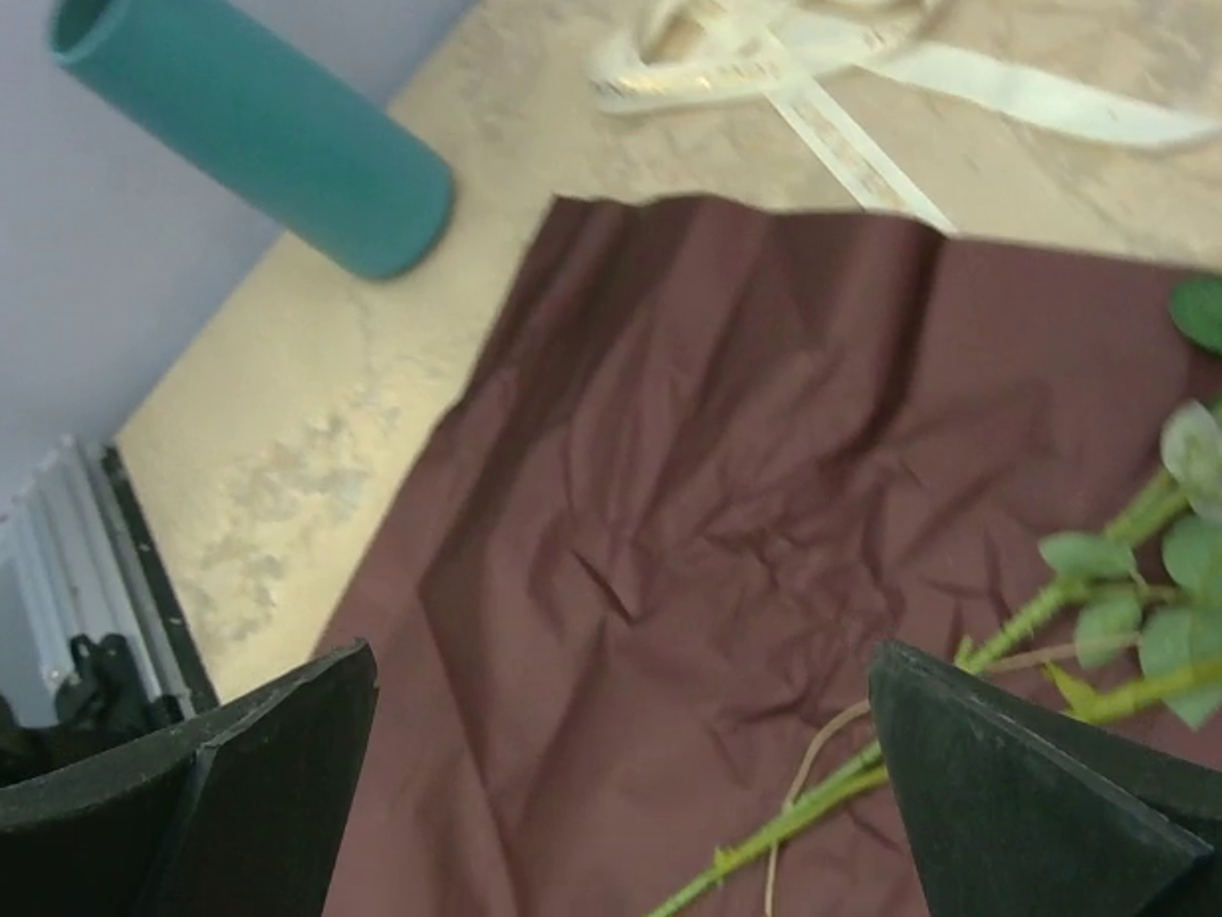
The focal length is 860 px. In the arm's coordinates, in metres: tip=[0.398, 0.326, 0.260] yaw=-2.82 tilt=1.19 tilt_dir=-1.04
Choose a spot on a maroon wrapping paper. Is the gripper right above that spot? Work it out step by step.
Maroon wrapping paper: pixel (784, 421)
Going straight down, the gripper lands at: (894, 749)
Gap right in the image: about -0.029 m
Gap up in the image: about 0.144 m
Image right, in the arm's axes = (cos(yaw), sin(yaw)) = (cos(-2.82), sin(-2.82)) = (-0.949, -0.316)
Image up, in the arm's axes = (-sin(yaw), cos(yaw)) = (0.316, -0.949)
Move = gap right * image right + gap up * image up = -0.029 * (-0.949, -0.316) + 0.144 * (0.316, -0.949) = (0.073, -0.127) m
Target = tip + move = (0.398, 0.326) + (0.073, -0.127) = (0.471, 0.199) m
Length of the move = sqrt(0.073^2 + (-0.127)^2) = 0.146 m
Lined up (within 0.02 m)? 0.146 >= 0.02, so no
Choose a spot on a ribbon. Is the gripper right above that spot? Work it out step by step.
Ribbon: pixel (768, 48)
Going straight down, the gripper lands at: (894, 749)
Gap right in the image: about -0.020 m
Gap up in the image: about 0.371 m
Image right, in the arm's axes = (cos(yaw), sin(yaw)) = (cos(-2.82), sin(-2.82)) = (-0.949, -0.316)
Image up, in the arm's axes = (-sin(yaw), cos(yaw)) = (0.316, -0.949)
Move = gap right * image right + gap up * image up = -0.020 * (-0.949, -0.316) + 0.371 * (0.316, -0.949) = (0.136, -0.346) m
Target = tip + move = (0.398, 0.326) + (0.136, -0.346) = (0.534, -0.020) m
Length of the move = sqrt(0.136^2 + (-0.346)^2) = 0.372 m
Lined up (within 0.02 m)? 0.372 >= 0.02, so no
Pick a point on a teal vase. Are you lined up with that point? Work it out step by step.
Teal vase: pixel (243, 104)
Going straight down, the gripper lands at: (894, 749)
Gap right in the image: about -0.262 m
Gap up in the image: about 0.316 m
Image right, in the arm's axes = (cos(yaw), sin(yaw)) = (cos(-2.82), sin(-2.82)) = (-0.949, -0.316)
Image up, in the arm's axes = (-sin(yaw), cos(yaw)) = (0.316, -0.949)
Move = gap right * image right + gap up * image up = -0.262 * (-0.949, -0.316) + 0.316 * (0.316, -0.949) = (0.348, -0.217) m
Target = tip + move = (0.398, 0.326) + (0.348, -0.217) = (0.746, 0.109) m
Length of the move = sqrt(0.348^2 + (-0.217)^2) = 0.410 m
Lined up (within 0.02 m)? 0.410 >= 0.02, so no
